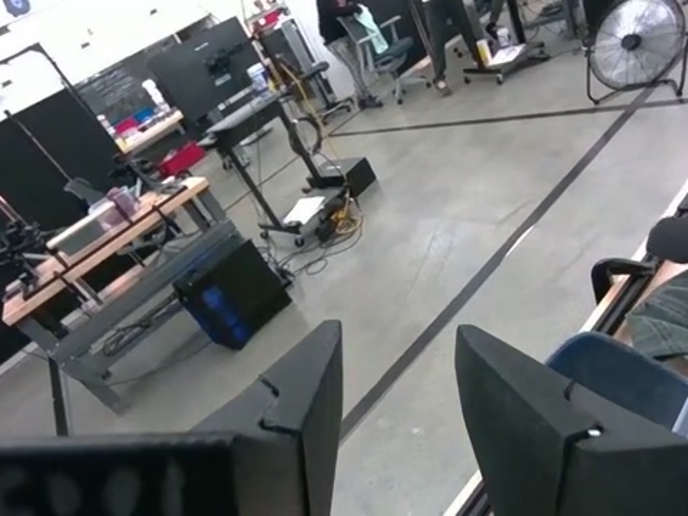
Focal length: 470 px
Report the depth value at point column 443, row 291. Approximately 2.31 m
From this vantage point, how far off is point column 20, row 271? Approximately 2.75 m
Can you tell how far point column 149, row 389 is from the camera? Approximately 2.87 m
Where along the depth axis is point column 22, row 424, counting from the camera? Approximately 3.29 m
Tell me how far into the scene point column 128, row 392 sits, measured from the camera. Approximately 2.96 m
